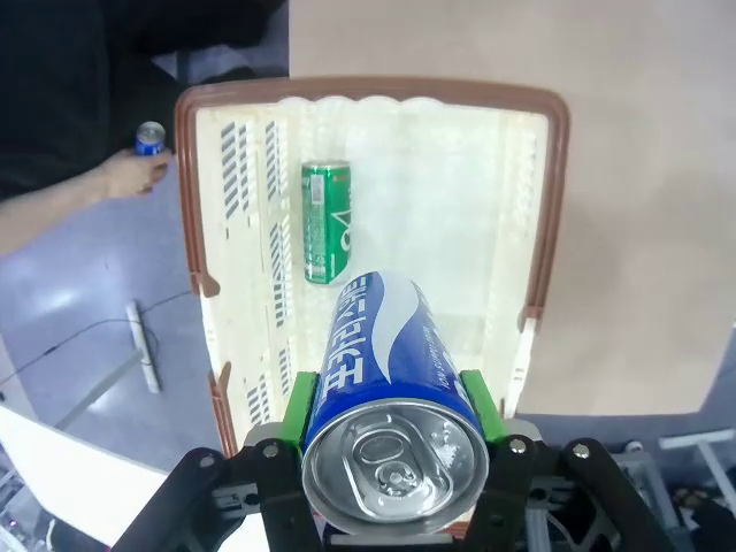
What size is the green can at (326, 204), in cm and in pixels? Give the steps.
True size ≈ 12.9 cm
Endpoints: (326, 160), (326, 283)
Size in pixels = 283 − 160 = 123 px
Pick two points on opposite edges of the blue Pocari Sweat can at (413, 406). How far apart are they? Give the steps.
True size ≈ 4.3 cm
Endpoints: (316, 397), (473, 412)
Size in pixels = √((473 − 316)² + (412 − 397)²) = 158 px
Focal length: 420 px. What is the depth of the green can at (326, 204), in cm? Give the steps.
Depth = focal length × true size ÷ size in pixels = 420 × 12.9 ÷ 123 = 44.0 cm
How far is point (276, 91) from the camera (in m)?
0.232
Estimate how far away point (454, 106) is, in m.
0.220
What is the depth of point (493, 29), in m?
0.358
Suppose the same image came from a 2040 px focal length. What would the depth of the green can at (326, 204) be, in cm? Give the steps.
Depth = focal length × true size ÷ size in pixels = 2040 × 12.9 ÷ 123 = 214.0 cm
